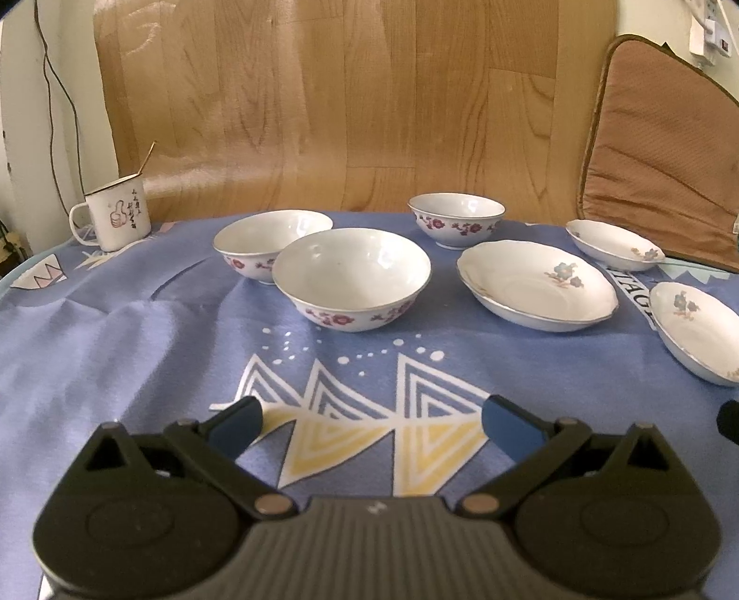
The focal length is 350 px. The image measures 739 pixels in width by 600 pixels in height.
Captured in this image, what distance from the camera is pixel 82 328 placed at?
20.3 cm

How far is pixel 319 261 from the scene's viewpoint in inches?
8.67

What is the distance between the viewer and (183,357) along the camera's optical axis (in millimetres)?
180

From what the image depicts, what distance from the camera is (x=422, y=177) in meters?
0.42

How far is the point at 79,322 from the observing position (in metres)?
0.21

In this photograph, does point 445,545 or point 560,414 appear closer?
point 445,545

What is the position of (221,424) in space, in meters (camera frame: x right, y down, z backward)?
(-0.047, 0.039, -0.099)

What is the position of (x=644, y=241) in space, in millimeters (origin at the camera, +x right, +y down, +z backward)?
(303, -70, -298)

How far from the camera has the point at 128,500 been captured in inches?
1.92

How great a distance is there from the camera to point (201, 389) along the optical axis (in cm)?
16.6

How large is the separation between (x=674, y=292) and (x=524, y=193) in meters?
0.25

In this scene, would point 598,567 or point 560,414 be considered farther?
point 560,414

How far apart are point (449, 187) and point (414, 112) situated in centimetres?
10.5

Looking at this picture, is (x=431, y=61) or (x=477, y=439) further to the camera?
(x=431, y=61)

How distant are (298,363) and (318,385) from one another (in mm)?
19

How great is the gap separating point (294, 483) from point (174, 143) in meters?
0.51

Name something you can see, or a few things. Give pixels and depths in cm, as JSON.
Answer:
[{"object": "wood-grain sheet", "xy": [345, 98], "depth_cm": 38.3}, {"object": "mug", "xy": [116, 221], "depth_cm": 34.5}, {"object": "blue patterned cloth", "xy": [133, 352], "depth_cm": 18.1}]

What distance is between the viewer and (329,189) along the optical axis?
42.7 centimetres
